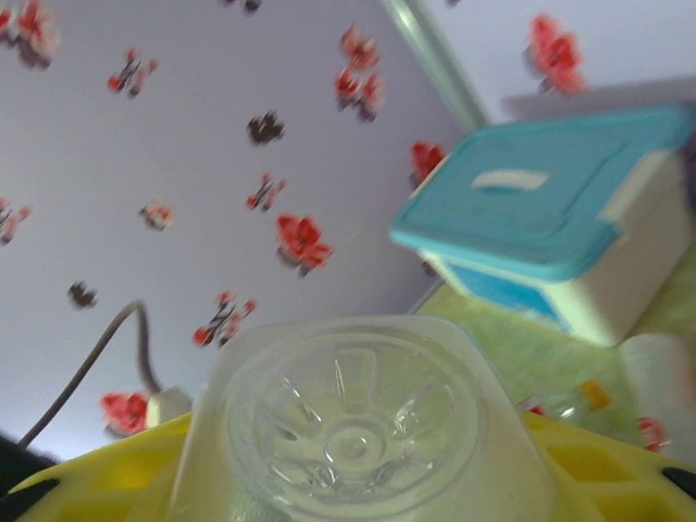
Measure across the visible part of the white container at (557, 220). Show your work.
Physical size ≈ 32.2 cm
Edge pixels: (479, 132), (670, 271)
Size in the image = √((670 − 479)² + (271 − 132)²) = 236 px
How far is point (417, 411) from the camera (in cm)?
8.0
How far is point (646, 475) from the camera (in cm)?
6.0
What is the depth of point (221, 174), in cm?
65.4
